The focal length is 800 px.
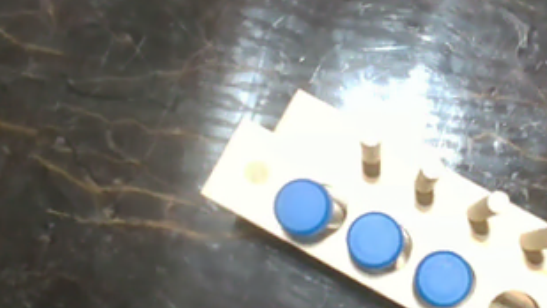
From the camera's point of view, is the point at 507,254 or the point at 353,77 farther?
the point at 353,77

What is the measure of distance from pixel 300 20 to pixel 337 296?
13.8 cm

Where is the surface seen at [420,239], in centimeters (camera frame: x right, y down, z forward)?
(5.6, 3.3, 30.1)

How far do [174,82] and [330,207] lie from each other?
154 millimetres

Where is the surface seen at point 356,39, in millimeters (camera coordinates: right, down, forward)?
(41, -57, 402)

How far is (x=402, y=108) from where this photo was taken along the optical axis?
0.395 metres

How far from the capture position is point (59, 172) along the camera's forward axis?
0.412 meters

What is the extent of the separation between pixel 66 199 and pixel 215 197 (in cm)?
12.4

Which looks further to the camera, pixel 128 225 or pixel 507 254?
pixel 128 225

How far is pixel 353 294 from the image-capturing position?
1.268 ft

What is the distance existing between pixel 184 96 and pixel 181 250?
0.076 m

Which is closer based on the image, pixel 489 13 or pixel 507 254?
pixel 507 254

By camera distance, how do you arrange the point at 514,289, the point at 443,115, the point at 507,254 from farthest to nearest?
the point at 443,115
the point at 507,254
the point at 514,289

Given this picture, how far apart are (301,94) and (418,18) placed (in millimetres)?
70

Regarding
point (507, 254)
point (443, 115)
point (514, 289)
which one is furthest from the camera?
point (443, 115)

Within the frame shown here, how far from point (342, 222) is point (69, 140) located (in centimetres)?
17.0

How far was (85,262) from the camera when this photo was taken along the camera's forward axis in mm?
405

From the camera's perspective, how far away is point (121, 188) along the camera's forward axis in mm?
407

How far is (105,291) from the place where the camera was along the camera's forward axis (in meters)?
0.402

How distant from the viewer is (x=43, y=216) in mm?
410

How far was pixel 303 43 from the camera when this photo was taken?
405mm

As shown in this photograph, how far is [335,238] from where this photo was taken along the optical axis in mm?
303

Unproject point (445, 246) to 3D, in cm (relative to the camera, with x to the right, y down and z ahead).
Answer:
(6.5, 3.5, 29.7)
